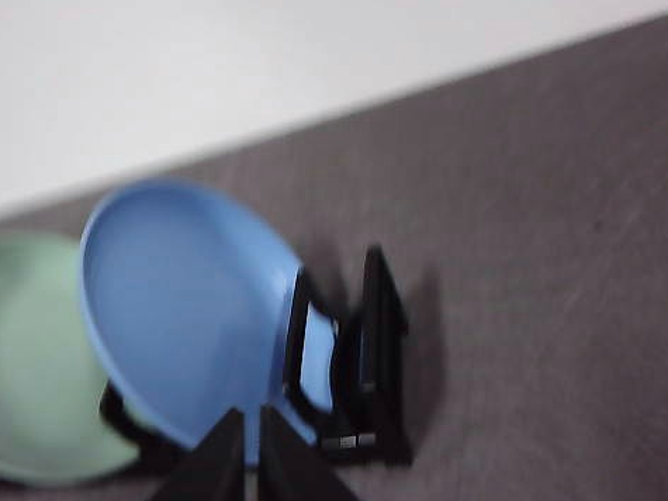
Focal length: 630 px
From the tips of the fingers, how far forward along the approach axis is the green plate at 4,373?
roughly 0.29m
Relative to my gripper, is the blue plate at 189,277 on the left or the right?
left
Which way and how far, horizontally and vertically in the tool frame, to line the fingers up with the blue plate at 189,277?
left by 0.04m, down by 0.08m
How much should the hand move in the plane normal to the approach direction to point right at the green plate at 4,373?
left by 0.17m, down by 0.15m
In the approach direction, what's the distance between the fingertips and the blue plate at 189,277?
roughly 0.28m
